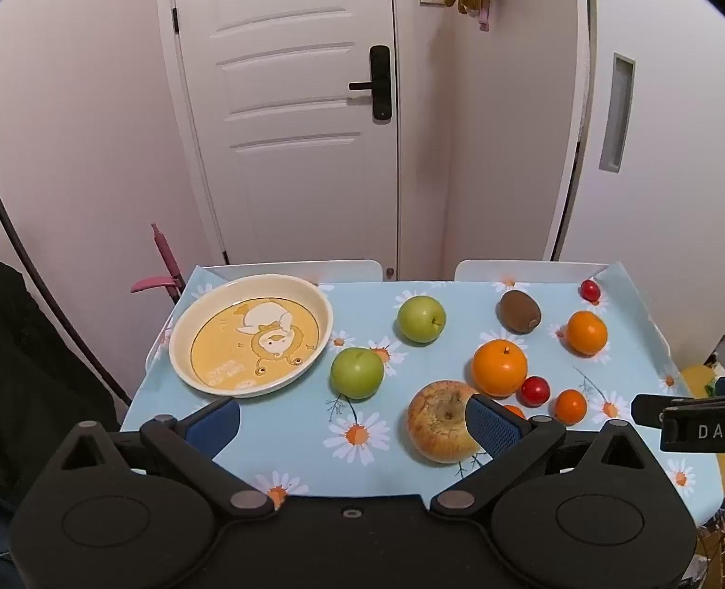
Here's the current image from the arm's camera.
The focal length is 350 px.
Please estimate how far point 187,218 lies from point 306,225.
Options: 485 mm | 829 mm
485 mm

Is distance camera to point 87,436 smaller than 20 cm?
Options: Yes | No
Yes

